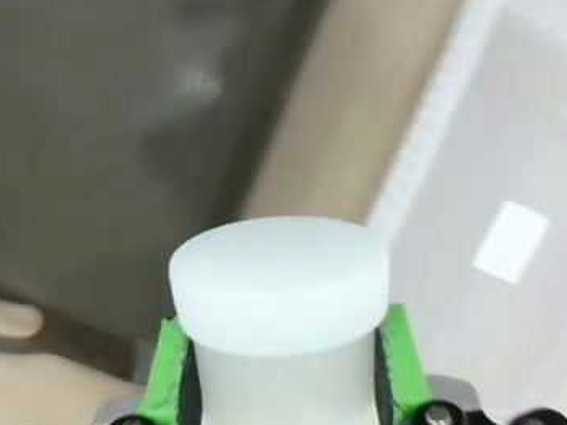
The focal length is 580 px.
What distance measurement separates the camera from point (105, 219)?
1.203ft

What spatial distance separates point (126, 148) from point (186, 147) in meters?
0.038

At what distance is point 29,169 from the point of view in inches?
13.99

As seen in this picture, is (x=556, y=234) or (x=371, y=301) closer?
(x=371, y=301)

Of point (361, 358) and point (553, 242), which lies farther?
point (553, 242)

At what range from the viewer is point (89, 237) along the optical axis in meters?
0.370

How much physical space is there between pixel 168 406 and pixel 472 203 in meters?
0.305

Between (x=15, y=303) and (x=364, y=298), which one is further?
(x=15, y=303)

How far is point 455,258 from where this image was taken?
0.385m

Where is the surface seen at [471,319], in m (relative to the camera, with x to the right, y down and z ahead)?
(0.135, 0.077, 0.400)

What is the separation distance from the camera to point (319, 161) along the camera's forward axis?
365 mm

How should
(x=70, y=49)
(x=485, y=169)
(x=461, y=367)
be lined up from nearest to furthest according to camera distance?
(x=70, y=49) → (x=485, y=169) → (x=461, y=367)

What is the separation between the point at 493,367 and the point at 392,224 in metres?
0.173

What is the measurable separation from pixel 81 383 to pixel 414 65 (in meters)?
0.326

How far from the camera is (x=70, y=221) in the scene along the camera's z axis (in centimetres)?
36.6

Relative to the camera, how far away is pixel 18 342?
366 millimetres

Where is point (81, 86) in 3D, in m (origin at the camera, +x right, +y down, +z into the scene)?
(-0.125, -0.078, 0.341)

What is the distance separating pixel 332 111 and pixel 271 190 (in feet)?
0.206

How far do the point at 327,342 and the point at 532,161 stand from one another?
11.60 inches

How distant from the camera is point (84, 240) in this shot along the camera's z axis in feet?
1.216

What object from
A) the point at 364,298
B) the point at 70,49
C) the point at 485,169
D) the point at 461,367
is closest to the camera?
the point at 364,298

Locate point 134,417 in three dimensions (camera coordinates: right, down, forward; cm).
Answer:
(-2.9, 4.0, 10.6)

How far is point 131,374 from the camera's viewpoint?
0.380 metres
